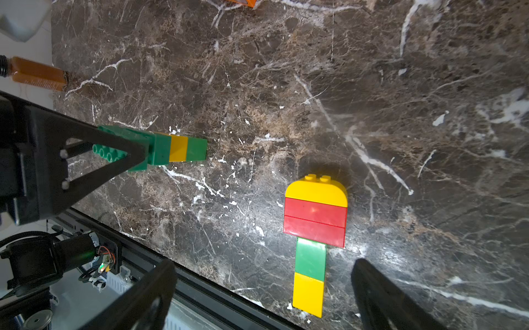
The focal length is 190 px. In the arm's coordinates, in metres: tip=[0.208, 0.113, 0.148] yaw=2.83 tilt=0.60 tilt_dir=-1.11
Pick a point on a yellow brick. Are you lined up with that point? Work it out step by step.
Yellow brick: at (307, 300)
Where the gripper would land if lowered straight down: (310, 211)
Gap right in the image ≈ -0.002 m
Gap up in the image ≈ -0.092 m
Image right, in the arm's axes = (cos(yaw), sin(yaw)) = (cos(2.83), sin(2.83)) = (-0.952, 0.307)
Image up, in the arm's axes = (-sin(yaw), cos(yaw)) = (-0.307, -0.952)
Move = gap right · image right + gap up · image up = -0.002 · (-0.952, 0.307) + (-0.092) · (-0.307, -0.952) = (0.030, 0.087) m
New position = tip + move = (0.208, 0.113) + (0.030, 0.087) = (0.238, 0.200) m
Length of the move = √(0.030² + 0.087²) = 0.092 m
Lined up (within 0.02 m)? 0.092 ≥ 0.02, so no
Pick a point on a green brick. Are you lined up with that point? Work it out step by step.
Green brick: at (311, 251)
Where the gripper would land if lowered straight down: (310, 211)
Gap right in the image ≈ 0.001 m
Gap up in the image ≈ -0.040 m
Image right, in the arm's axes = (cos(yaw), sin(yaw)) = (cos(2.83), sin(2.83)) = (-0.952, 0.307)
Image up, in the arm's axes = (-sin(yaw), cos(yaw)) = (-0.307, -0.952)
Move = gap right · image right + gap up · image up = 0.001 · (-0.952, 0.307) + (-0.040) · (-0.307, -0.952) = (0.011, 0.038) m
New position = tip + move = (0.208, 0.113) + (0.011, 0.038) = (0.219, 0.151) m
Length of the move = √(0.011² + 0.038²) = 0.040 m
Lined up (within 0.02 m)? 0.040 ≥ 0.02, so no
